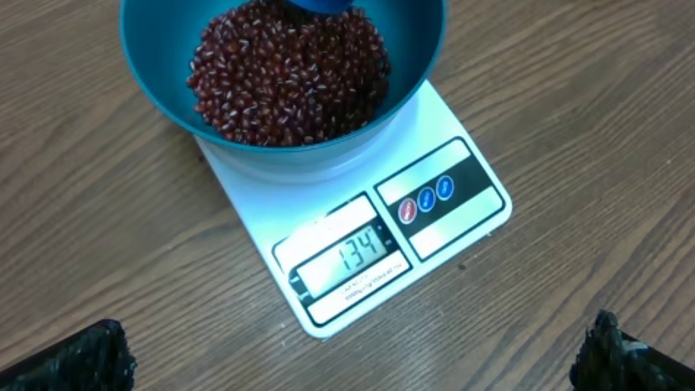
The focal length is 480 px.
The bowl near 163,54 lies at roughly 27 centimeters from the camera.
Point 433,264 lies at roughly 29 centimeters from the camera.
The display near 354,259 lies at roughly 29 centimeters from the camera.
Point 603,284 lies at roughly 30 centimeters from the camera.
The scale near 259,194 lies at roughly 30 centimeters from the camera.
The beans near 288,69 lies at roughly 28 centimeters from the camera.
